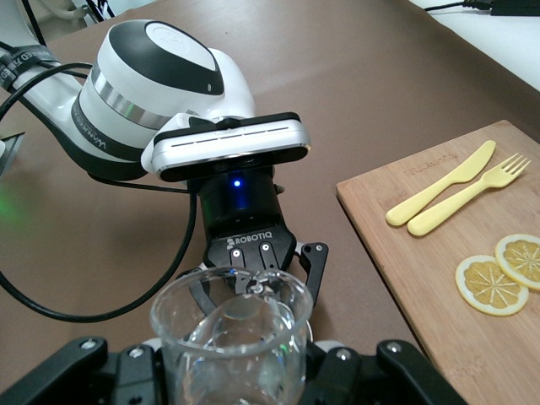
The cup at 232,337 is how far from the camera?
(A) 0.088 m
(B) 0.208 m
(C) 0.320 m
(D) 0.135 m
D
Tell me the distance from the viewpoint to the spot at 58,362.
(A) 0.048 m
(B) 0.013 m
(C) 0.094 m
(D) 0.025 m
C
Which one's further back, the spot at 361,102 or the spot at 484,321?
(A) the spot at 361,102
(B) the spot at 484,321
A
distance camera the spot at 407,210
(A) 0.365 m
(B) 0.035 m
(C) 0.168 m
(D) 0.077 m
A
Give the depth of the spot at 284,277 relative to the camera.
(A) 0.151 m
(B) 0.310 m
A
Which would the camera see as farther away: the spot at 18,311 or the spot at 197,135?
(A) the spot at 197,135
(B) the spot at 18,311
B
